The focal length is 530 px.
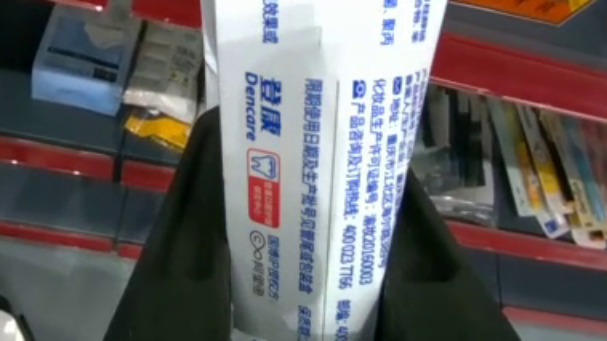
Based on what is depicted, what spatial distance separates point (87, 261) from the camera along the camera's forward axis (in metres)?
1.10

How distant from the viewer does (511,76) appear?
415 millimetres

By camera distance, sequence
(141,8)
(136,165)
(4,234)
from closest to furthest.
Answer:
1. (141,8)
2. (136,165)
3. (4,234)

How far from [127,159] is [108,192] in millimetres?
319

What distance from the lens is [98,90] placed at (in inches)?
27.87

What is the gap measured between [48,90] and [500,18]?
591 millimetres

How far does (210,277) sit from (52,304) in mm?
1139

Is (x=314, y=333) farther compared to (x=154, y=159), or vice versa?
(x=154, y=159)

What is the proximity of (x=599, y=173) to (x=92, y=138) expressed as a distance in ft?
2.54

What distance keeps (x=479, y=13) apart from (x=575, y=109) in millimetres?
112

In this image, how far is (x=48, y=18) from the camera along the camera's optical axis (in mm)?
709

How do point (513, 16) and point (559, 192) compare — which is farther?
point (559, 192)

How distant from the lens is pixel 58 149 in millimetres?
692

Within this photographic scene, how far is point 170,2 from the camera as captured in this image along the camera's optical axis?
0.35 metres

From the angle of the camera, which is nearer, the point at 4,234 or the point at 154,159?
the point at 154,159

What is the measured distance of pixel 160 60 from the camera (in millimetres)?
752

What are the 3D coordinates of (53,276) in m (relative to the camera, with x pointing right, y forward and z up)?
(-0.528, 1.076, -0.225)

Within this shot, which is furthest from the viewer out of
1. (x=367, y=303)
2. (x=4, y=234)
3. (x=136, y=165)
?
(x=4, y=234)

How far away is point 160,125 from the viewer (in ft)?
2.43

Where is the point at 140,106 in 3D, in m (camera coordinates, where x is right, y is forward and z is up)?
(-0.239, 0.749, 0.094)

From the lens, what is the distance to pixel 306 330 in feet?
0.28

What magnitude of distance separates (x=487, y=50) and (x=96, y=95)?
0.53 m

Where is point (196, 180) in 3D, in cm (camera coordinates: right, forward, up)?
(-2.0, 9.7, -0.2)
